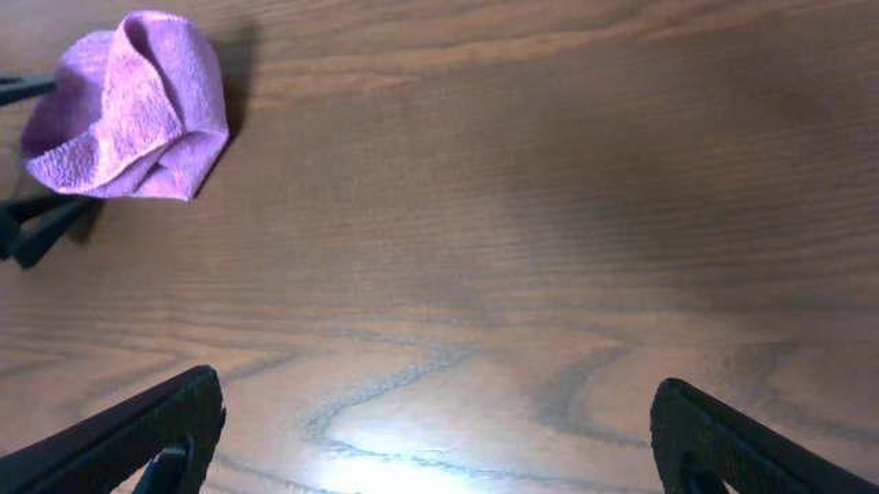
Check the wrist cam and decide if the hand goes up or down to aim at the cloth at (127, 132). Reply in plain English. In the camera picture, the jaws need to travel toward the cloth by going up.
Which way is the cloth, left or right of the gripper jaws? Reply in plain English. The side of the gripper that the cloth is on is the left.
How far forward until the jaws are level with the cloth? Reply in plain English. In the pointing direction, the distance still to close between the jaws and the cloth is 219 millimetres.
